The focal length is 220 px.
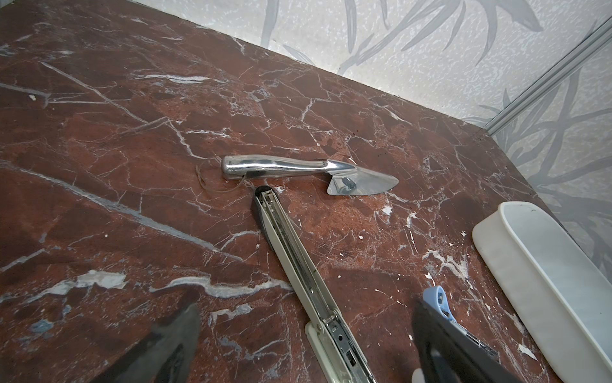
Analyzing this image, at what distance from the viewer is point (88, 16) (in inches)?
13.01

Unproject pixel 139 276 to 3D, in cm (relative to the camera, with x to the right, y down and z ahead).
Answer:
(-14.1, 6.7, 18.3)

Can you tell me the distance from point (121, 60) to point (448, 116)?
2.609 ft

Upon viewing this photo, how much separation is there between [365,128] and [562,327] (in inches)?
15.11

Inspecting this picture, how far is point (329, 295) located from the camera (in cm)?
20.6

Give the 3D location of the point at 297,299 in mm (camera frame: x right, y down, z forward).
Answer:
(-8, 102, 220)

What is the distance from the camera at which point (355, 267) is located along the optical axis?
26.5 centimetres

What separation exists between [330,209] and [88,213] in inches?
9.97

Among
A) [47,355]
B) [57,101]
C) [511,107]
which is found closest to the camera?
[47,355]

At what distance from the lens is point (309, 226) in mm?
272

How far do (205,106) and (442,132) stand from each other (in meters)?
0.585

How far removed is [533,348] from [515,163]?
0.632 meters

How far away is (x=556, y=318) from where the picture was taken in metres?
0.274

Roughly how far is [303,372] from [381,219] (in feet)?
0.679

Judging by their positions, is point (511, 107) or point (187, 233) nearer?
point (187, 233)

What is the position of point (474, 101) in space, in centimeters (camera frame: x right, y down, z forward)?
(54.6, -27.1, 70.4)

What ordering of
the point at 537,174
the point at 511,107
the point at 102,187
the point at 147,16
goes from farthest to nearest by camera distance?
the point at 511,107, the point at 537,174, the point at 147,16, the point at 102,187

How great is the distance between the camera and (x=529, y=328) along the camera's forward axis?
30.3cm

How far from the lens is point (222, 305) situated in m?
0.193

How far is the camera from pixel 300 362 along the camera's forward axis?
192 millimetres

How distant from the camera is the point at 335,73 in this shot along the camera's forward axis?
0.584 metres

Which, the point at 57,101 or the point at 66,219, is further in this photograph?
the point at 57,101
